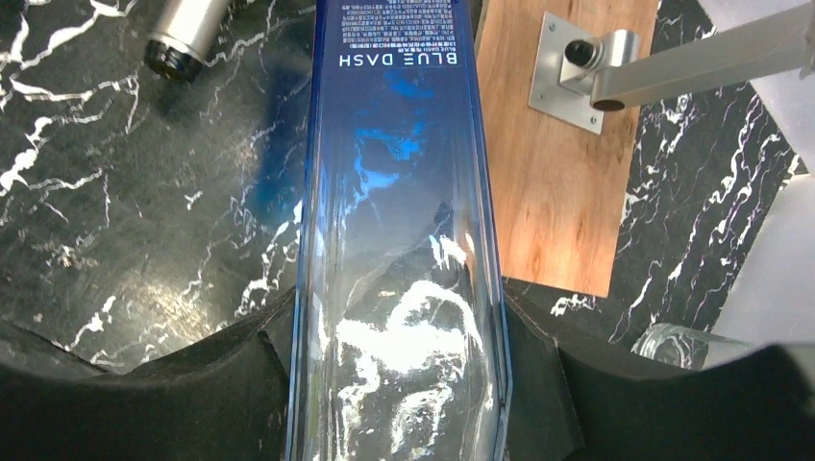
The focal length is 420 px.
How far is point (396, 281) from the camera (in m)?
0.118
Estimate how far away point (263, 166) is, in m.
0.331
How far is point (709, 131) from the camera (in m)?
0.550
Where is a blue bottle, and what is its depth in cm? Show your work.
Location: (400, 174)
Edges: (303, 230), (492, 230)
Apparent size = 492 - 303 = 189 px
True size ≈ 5.6 cm
Depth = focal length · true size / apparent size = 420 · 5.6 / 189 = 12.4 cm
